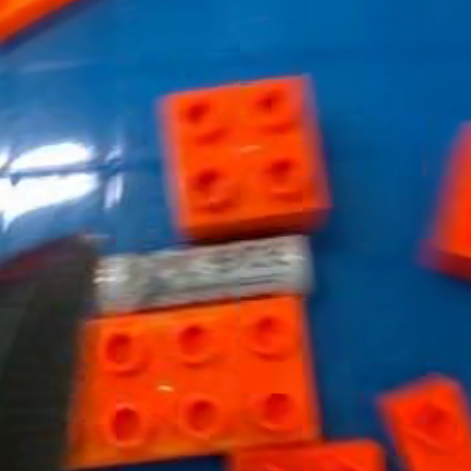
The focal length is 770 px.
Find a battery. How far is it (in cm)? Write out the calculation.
Position in the image: (204, 272)
Endpoints: (199, 247), (205, 301)
Size in pixels = sqrt((205 - 199)**2 + (301 - 247)**2) = 54 px
Real size ~ 1.2 cm
Distance = focal length * real size / size in pixels = 770 * 1.2 / 54 = 17.1 cm
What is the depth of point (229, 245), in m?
0.166
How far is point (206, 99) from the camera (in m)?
0.170
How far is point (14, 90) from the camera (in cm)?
18.9
